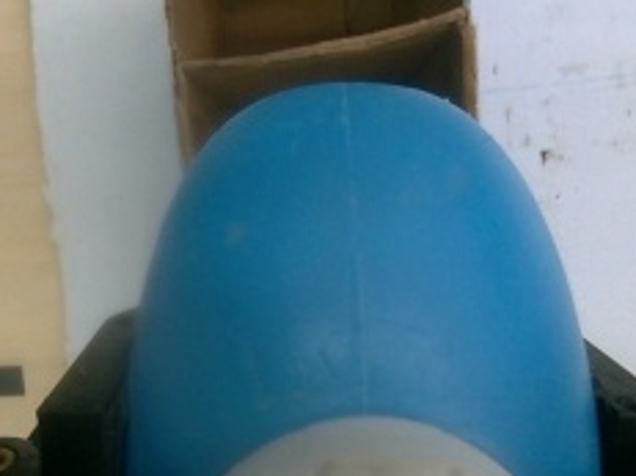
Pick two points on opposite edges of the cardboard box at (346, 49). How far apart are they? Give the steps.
Actual size ≈ 9.7 cm
Edge pixels: (175, 67), (471, 37)
Size in the image = √((471 − 175)² + (67 − 37)²) = 298 px
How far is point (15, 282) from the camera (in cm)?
40.5
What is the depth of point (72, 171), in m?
0.383
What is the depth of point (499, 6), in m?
0.342
